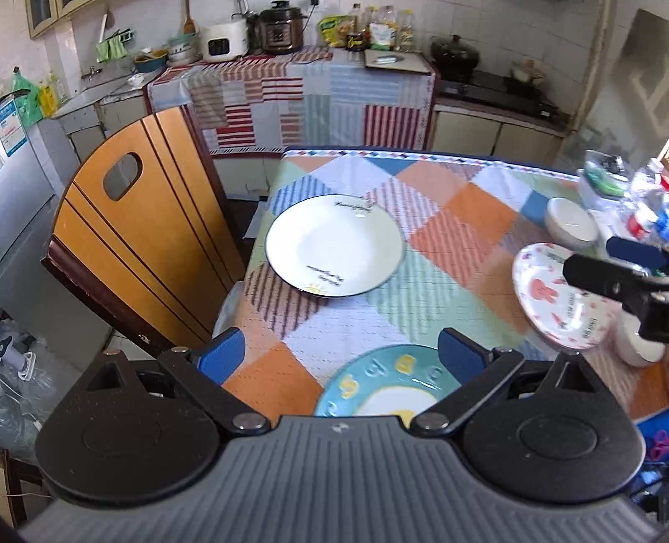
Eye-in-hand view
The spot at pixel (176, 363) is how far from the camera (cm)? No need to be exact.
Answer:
~8 cm
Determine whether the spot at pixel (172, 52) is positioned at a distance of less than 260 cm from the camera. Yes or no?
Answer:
yes
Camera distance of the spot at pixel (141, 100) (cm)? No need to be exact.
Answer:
~117 cm
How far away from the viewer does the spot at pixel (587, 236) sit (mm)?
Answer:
~446 mm
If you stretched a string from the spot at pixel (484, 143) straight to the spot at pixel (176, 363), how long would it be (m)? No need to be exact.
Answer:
~1.58 m
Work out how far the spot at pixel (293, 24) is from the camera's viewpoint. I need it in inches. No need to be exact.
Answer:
~45 in
